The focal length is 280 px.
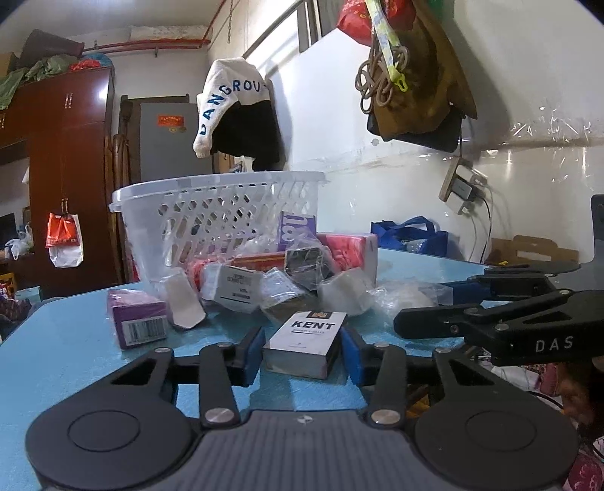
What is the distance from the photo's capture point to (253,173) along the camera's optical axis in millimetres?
300

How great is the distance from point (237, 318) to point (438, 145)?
65.7 cm

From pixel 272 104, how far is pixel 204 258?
1504 mm

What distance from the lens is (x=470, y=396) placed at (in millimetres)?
61

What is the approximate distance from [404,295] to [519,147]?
659mm

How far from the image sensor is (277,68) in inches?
52.91

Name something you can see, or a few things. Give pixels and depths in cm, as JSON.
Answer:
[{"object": "KENT pack", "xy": [304, 341], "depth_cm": 14.3}, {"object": "blue table", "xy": [68, 339], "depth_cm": 19.0}, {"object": "white basket", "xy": [223, 210], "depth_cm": 29.8}, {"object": "purple box", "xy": [138, 317], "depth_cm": 17.9}]

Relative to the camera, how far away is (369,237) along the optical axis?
267mm

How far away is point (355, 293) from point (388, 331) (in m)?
0.035

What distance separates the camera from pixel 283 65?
1297mm

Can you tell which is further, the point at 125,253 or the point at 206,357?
the point at 125,253

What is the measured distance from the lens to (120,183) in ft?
7.260

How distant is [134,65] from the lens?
6.907ft

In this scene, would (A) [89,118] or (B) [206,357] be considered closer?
(B) [206,357]

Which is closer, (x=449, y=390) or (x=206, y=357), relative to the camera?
(x=449, y=390)

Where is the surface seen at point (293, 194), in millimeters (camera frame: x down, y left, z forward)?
(-93, 11, 349)

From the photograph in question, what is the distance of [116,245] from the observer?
2127 millimetres

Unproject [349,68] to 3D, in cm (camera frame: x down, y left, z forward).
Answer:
(-80.3, -19.3, 91.7)
